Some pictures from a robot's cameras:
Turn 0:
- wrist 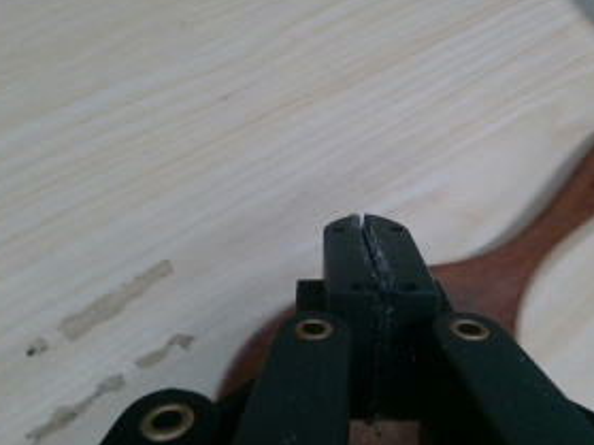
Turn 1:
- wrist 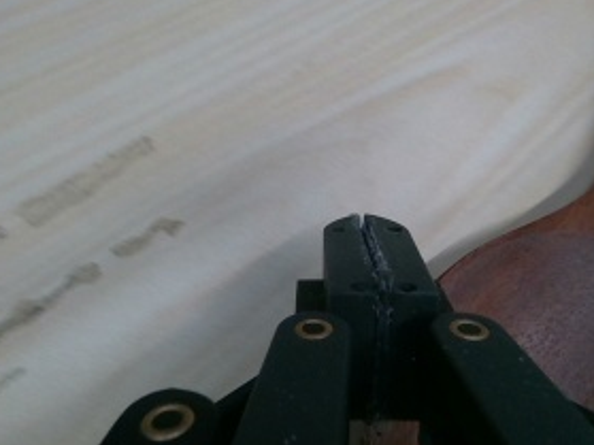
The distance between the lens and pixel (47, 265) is 12.2 cm.
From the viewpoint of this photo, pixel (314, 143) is 13.7 cm away.
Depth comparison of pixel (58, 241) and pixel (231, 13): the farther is pixel (231, 13).
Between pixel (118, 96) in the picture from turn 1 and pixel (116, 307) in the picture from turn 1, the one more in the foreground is pixel (116, 307) in the picture from turn 1.
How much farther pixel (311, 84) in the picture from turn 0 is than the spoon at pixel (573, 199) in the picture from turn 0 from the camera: 4.6 cm.
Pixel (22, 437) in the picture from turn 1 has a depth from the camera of 10.5 cm.
